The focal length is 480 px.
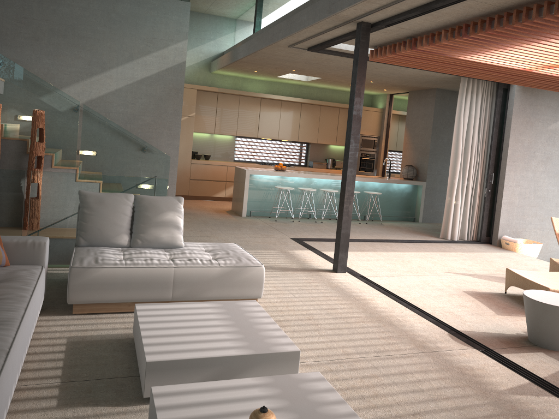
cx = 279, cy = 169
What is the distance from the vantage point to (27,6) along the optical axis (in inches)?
301

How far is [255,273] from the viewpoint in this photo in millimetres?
4183

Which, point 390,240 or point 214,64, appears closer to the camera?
point 390,240

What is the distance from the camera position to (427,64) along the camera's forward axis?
682cm

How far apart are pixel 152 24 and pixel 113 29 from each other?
65 cm

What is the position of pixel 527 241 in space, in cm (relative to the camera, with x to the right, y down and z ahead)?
(449, 131, 875)

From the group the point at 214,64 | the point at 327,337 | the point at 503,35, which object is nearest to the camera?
the point at 327,337

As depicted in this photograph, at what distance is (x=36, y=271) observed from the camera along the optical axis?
3456 mm

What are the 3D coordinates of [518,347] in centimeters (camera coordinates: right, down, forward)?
(197, 147, 397)

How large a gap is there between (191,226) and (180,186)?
3.12m

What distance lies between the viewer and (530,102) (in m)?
8.60

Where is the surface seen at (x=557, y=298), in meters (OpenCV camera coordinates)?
(2.37, 1.10, 4.11)

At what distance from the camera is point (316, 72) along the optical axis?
9.82 m

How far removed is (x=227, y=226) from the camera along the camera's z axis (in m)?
8.08

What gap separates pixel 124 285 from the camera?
3804 mm

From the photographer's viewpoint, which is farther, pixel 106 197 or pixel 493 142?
pixel 493 142

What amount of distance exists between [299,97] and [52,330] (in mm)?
9517

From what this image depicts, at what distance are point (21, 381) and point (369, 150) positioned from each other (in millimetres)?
10469

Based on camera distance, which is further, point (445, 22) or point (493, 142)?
point (493, 142)

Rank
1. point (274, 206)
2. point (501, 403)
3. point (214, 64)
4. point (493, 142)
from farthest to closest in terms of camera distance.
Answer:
point (214, 64), point (274, 206), point (493, 142), point (501, 403)

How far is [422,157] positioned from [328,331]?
7.58 meters

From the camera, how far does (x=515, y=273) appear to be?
212 inches

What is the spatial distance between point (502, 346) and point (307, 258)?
9.14ft
